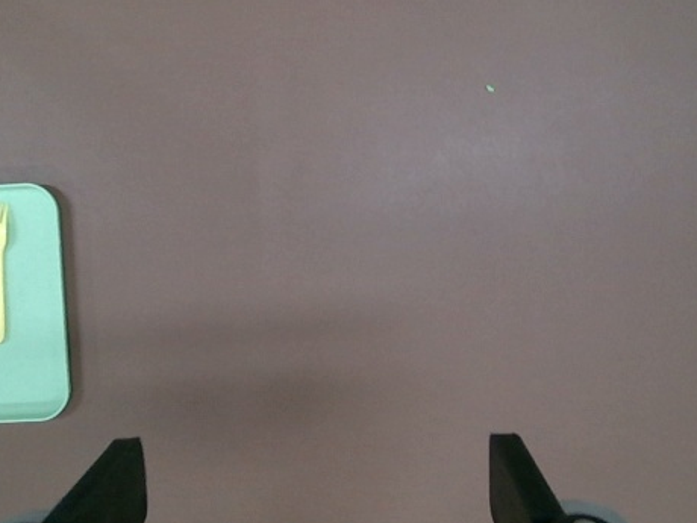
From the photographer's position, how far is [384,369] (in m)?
0.650

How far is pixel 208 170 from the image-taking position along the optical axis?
64.1 centimetres

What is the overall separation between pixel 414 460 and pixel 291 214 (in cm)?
30.3

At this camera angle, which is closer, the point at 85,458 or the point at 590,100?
the point at 590,100

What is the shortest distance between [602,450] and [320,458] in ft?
1.016

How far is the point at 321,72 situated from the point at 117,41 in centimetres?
22.9

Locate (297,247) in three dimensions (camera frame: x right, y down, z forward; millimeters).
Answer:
(-55, -15, 643)

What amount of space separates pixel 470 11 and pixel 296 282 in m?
0.347

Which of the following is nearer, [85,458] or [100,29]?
[100,29]

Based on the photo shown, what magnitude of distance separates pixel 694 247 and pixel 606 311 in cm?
11.6

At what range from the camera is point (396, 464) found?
65.9 centimetres

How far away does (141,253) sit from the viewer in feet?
2.141

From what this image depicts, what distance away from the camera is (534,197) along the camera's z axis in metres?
0.625

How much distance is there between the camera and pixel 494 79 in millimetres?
616

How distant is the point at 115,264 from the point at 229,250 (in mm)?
129

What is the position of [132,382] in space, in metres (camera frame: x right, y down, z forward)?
(-0.242, 0.136, 0.666)

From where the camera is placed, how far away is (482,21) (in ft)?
2.006

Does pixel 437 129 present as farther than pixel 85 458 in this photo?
No

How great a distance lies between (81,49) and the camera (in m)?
0.636

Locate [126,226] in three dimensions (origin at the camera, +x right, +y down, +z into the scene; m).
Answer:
(-0.246, -0.039, 0.651)

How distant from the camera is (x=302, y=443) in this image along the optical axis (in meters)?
0.662
